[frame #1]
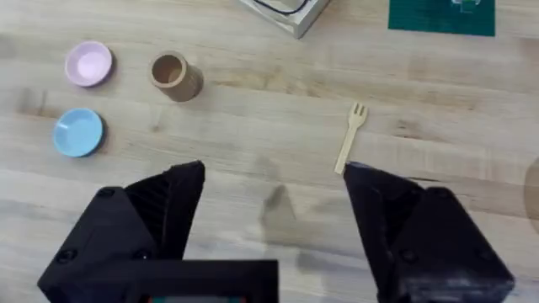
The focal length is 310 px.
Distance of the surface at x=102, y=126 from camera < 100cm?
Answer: Yes
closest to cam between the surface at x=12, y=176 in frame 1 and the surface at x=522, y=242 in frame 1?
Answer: The surface at x=522, y=242 in frame 1
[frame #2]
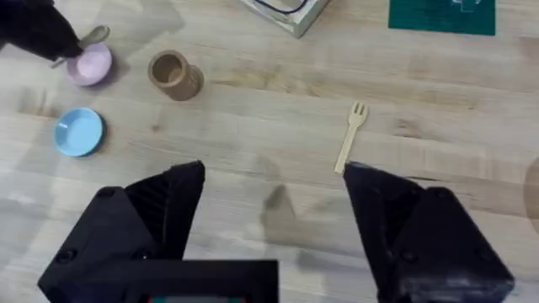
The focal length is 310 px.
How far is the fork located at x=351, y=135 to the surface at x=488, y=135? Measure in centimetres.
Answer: 19.7cm
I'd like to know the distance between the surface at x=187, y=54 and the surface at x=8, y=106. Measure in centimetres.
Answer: 31.0cm
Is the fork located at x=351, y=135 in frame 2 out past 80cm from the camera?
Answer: No
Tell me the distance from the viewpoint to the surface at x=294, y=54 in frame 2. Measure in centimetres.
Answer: 49.2cm
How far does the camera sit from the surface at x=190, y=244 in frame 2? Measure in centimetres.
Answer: 44.6cm
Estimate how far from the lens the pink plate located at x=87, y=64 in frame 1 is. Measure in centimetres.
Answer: 51.0cm
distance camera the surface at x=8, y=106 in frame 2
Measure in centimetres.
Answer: 50.9cm
